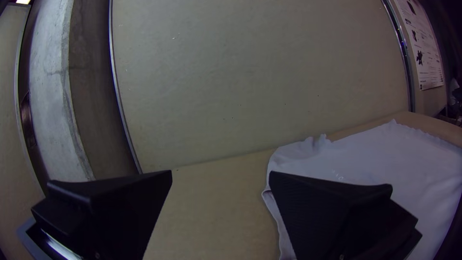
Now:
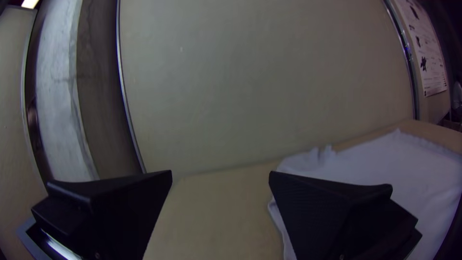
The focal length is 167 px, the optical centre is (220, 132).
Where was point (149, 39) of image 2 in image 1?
[142, 29]
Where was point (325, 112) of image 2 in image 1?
[319, 101]
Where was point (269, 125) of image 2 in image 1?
[262, 113]
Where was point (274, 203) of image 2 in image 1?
[268, 192]
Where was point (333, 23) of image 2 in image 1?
[329, 13]
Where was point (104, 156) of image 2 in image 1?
[96, 147]
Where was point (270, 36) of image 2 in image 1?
[264, 25]
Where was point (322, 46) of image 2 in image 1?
[317, 35]
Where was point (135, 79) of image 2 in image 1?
[128, 69]
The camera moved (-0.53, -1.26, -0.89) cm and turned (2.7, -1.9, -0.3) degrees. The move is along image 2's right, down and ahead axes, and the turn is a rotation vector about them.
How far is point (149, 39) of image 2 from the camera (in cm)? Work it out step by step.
Same point in image 1: (142, 29)
Lens distortion: too large to triangulate
Depth by eye ≈ 54.5 cm
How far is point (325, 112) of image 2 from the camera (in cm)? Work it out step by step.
Same point in image 1: (319, 101)
Lens distortion: too large to triangulate
Depth by eye ≈ 53.1 cm
